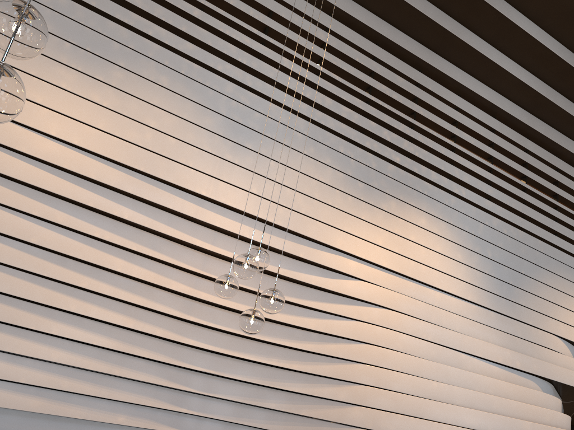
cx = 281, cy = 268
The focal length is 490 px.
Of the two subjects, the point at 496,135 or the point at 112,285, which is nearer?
the point at 112,285

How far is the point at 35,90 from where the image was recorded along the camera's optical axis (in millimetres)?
3341

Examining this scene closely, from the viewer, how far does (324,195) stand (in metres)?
4.36

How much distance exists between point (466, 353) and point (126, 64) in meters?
4.01

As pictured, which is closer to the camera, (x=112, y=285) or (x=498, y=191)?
(x=112, y=285)

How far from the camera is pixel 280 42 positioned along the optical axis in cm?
462

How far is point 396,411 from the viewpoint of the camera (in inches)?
168

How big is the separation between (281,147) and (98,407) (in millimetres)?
2564

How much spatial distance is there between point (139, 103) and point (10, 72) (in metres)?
2.54

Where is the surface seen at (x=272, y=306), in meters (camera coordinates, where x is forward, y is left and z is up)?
(3.11, 0.05, -0.24)

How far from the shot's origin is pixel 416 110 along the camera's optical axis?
518 cm

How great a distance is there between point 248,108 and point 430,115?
7.27 feet

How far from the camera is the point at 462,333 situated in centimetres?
487

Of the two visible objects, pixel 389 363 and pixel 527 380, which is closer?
pixel 389 363

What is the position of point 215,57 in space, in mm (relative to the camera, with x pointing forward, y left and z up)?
(4055, 539, 1729)

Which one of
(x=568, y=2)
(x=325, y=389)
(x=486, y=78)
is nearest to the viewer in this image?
(x=325, y=389)

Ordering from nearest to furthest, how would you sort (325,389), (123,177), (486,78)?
(123,177) < (325,389) < (486,78)

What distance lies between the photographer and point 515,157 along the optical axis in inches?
233

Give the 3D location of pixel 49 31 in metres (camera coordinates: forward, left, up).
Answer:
(3.45, 1.62, 1.66)

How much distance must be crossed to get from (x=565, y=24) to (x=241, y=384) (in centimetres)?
488

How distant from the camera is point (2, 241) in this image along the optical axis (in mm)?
3245

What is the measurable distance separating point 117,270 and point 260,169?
140 centimetres

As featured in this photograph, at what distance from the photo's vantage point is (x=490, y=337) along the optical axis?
16.7 feet
